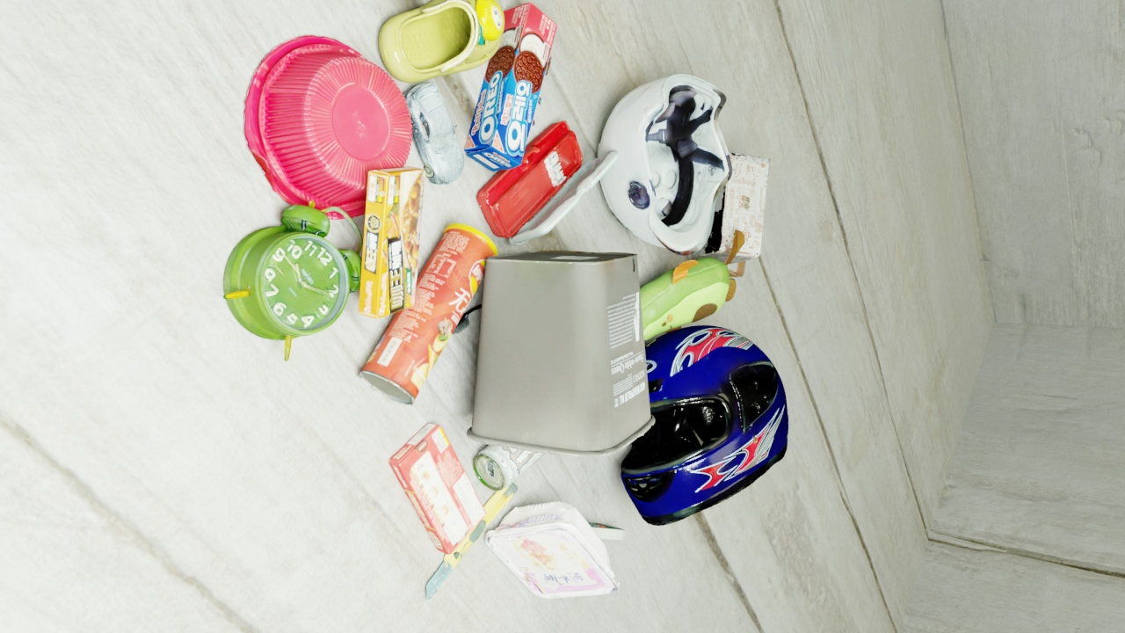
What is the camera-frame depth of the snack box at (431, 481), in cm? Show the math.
Edges: (410, 438), (465, 537)
Actual size parallel to the image plane ≈ 14.0 cm
Size in pixels = √((465 - 410)² + (537 - 438)²) = 113 px
Focal length ≈ 810 px
Depth = focal length × actual size / size in pixels = 810 × 14.0 / 113 = 100.4 cm
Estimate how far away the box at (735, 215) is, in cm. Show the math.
Edges: (764, 158), (731, 275)
Actual size parallel to the image plane ≈ 21.9 cm
Size in pixels = √((764 - 731)² + (275 - 158)²) = 122 px
Depth = focal length × actual size / size in pixels = 810 × 21.9 / 122 = 145.4 cm
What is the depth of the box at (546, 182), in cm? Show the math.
Edges: (578, 143), (491, 230)
Actual size parallel to the image plane ≈ 16.4 cm
Size in pixels = √((578 - 491)² + (230 - 143)²) = 123 px
Depth = focal length × actual size / size in pixels = 810 × 16.4 / 123 = 108.0 cm
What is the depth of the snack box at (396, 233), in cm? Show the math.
Edges: (395, 168), (386, 316)
Actual size parallel to the image plane ≈ 15.6 cm
Size in pixels = √((395 - 386)² + (316 - 168)²) = 148 px
Depth = focal length × actual size / size in pixels = 810 × 15.6 / 148 = 85.4 cm
